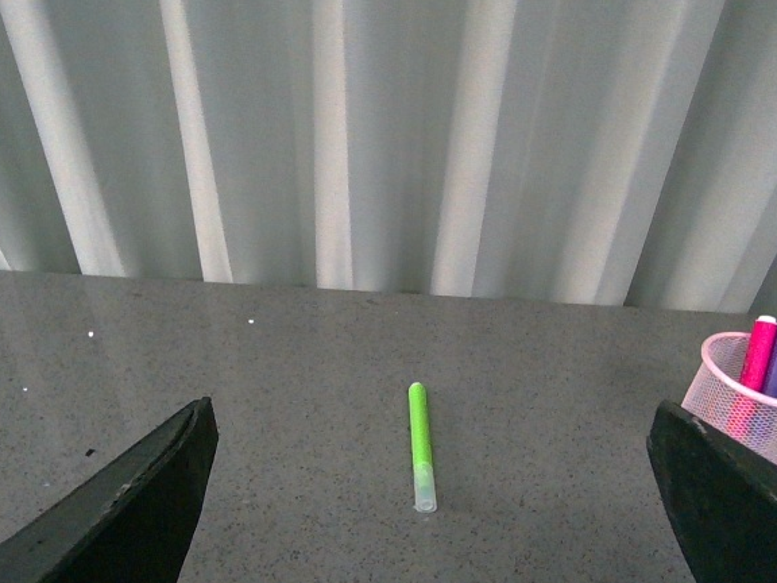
Input: left/right distance from the fingertips to the cup
Use a full sentence.
Output: The lateral offset of the cup from the gripper fingertips is 10.3 in right.
Input: How far ahead of the fingertips, along the gripper's axis, is the cup? Use a full sentence.
Output: Measured along the approach axis, the fingertips are short of the cup by 8.7 in.
Input: wrist camera vertical offset from the gripper's centerline to the green marker
Use a full sentence.
Output: In tool coordinates, the vertical delta from the gripper's pointing axis to the green marker is 9.8 in down.
Input: How much more must the gripper move forward for its fingers to be level with the green marker? Use a full sentence.
Output: Looking down the gripper's axis, the fingertips are behind the green marker by 10.7 in.
